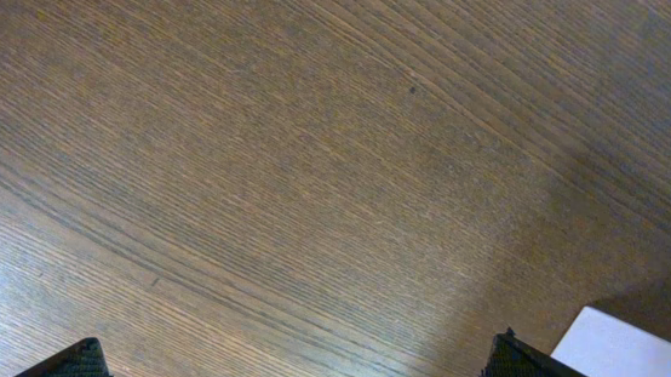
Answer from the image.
if the hand moves 12 cm straight ahead, does it still fall short of the container at pixel column 629, row 356
Return JSON.
=> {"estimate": false}
The container at pixel column 629, row 356, left of the hand or right of it? Return JSON.
=> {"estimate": "right"}
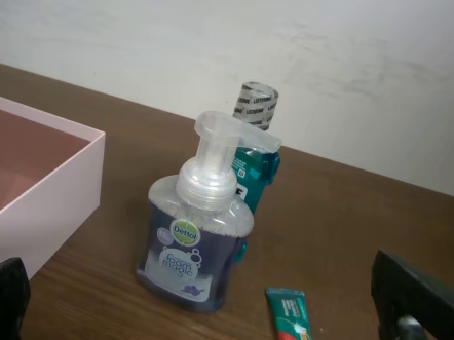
if the hand moves 9 cm straight ahead, does it still fall short of the teal bottle at pixel column 257, row 155
Return JSON.
=> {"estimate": true}
The teal bottle at pixel column 257, row 155, left of the hand or right of it? Return JSON.
=> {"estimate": "right"}
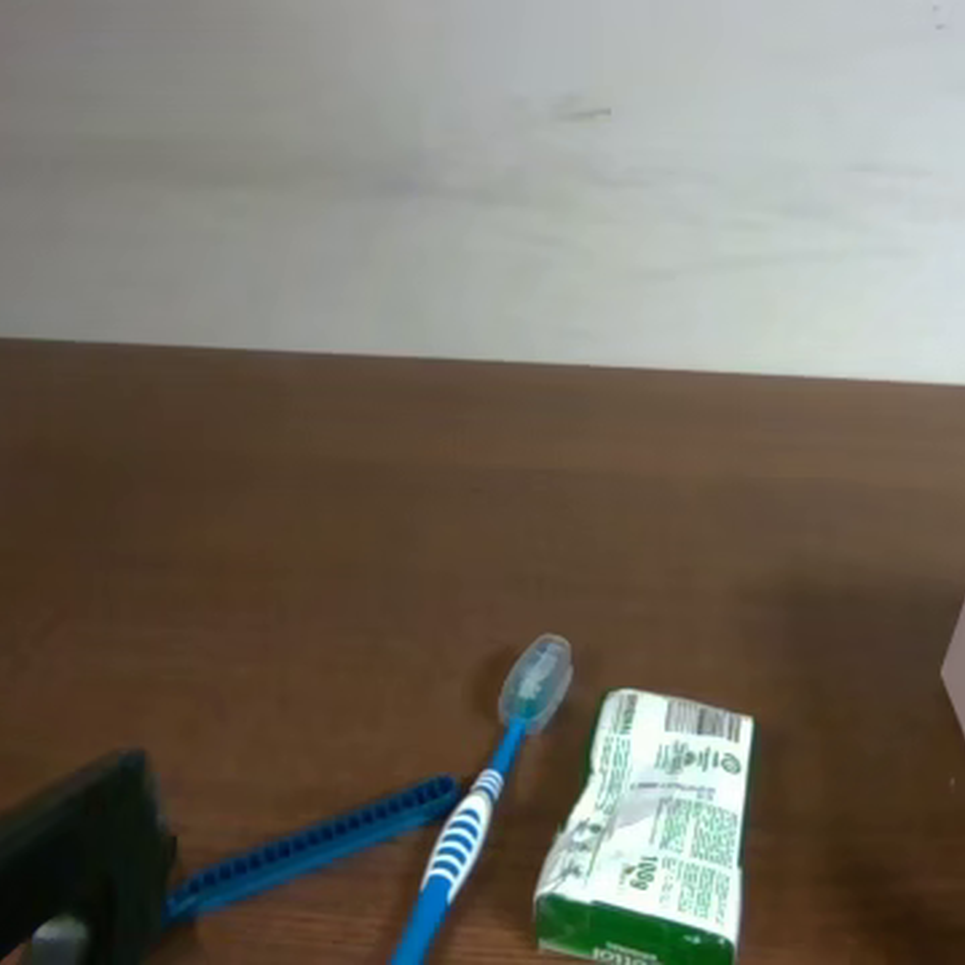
if the hand moves 29 cm straight ahead, does it still fall short of the toothbrush at pixel column 457, row 851
Return JSON.
=> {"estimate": false}
The toothbrush at pixel column 457, row 851, left of the hand or right of it? Return JSON.
=> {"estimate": "left"}
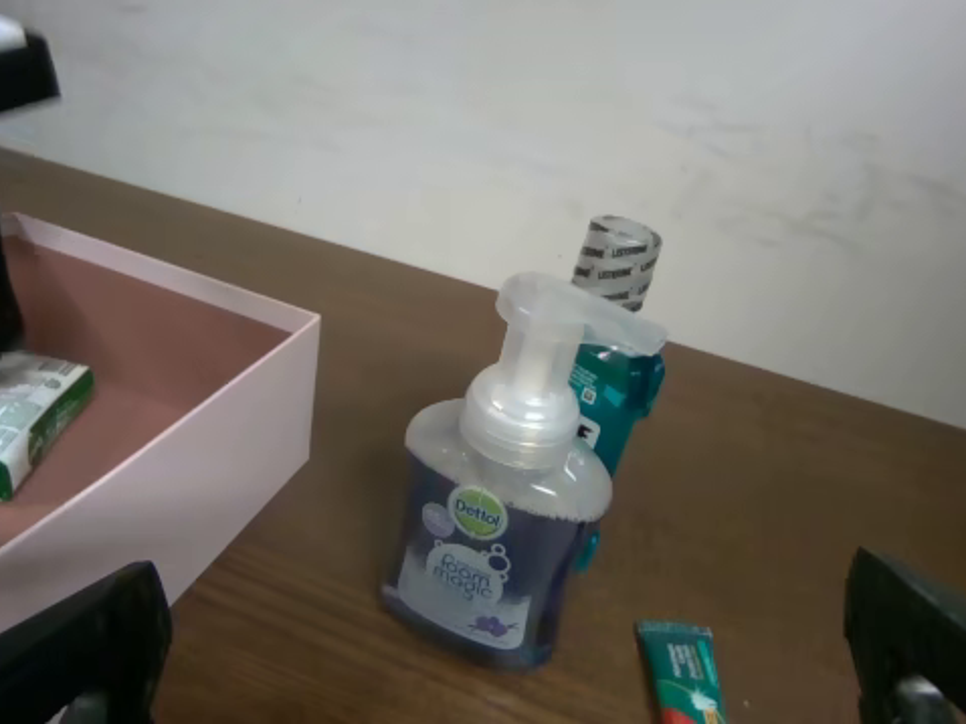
if the hand moves 17 cm straight ahead, does it still fall short of the container at pixel column 144, row 500
Return JSON.
=> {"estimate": false}
The container at pixel column 144, row 500, left of the hand or right of it? Return JSON.
=> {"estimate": "left"}
